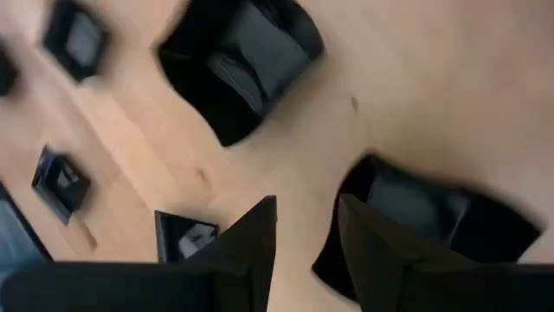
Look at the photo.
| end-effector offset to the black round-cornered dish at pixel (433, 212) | 8.0 centimetres right; 3.2 centimetres down; 4.6 centimetres forward |
